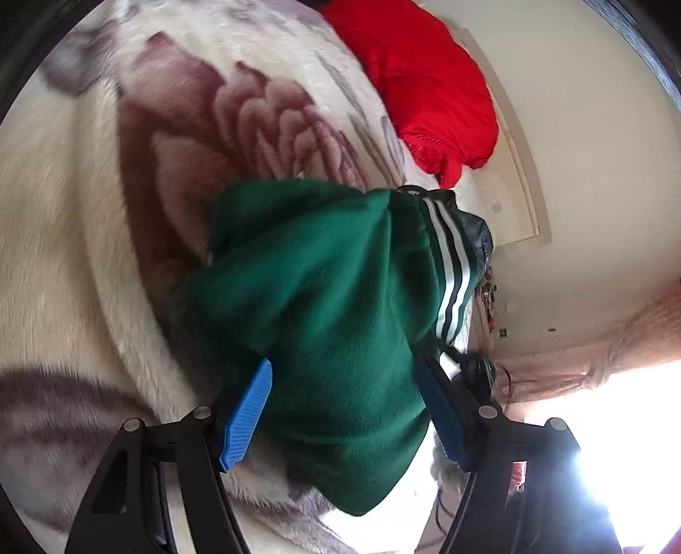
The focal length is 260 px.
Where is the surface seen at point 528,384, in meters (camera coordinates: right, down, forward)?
(1.019, 0.566, 1.072)

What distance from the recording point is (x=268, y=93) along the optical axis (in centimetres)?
27.9

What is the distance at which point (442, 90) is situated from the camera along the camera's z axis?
2.261 feet

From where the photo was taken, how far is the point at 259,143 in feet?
0.83

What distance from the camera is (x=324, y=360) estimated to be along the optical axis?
13.7 centimetres

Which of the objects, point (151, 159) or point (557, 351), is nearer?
point (151, 159)

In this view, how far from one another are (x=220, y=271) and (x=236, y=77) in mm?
273

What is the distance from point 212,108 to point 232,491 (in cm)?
35.3

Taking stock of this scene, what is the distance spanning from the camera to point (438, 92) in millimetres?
682

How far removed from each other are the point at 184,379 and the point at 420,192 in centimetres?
45.9

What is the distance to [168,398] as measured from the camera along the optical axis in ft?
0.45

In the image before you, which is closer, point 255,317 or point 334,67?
point 255,317

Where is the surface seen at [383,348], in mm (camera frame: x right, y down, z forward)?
(26, 42, 151)

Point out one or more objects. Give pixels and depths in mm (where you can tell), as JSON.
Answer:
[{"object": "cream plush blanket", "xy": [85, 213]}, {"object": "red garment", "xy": [431, 88], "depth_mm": 669}, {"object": "green fleece garment", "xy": [324, 298]}]

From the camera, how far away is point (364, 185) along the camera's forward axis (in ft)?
1.48

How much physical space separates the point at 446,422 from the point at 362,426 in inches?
3.03

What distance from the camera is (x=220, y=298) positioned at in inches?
4.96

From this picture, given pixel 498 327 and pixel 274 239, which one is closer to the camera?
pixel 274 239
